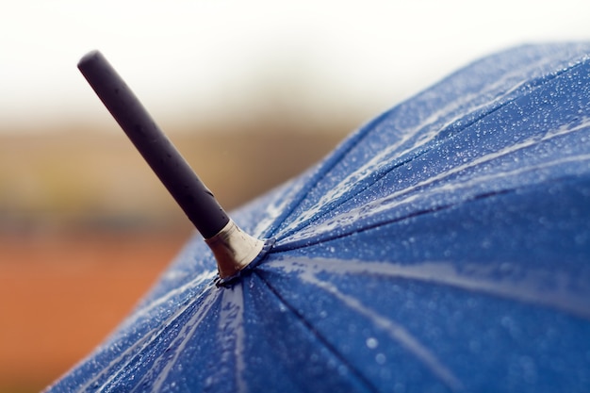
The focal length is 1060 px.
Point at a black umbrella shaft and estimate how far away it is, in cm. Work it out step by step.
Position in the image: (154, 146)
Edge pixels: (86, 56), (218, 231)
Apparent size = sqrt((218 - 86)**2 + (231 - 56)**2) = 219 px
Physical size ~ 6.8 cm
Distance from the camera = focal length * physical size / apparent size = 1060 * 6.8 / 219 = 32.9 cm
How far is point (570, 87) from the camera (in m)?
0.37
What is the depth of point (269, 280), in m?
0.34
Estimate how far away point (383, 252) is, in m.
0.33
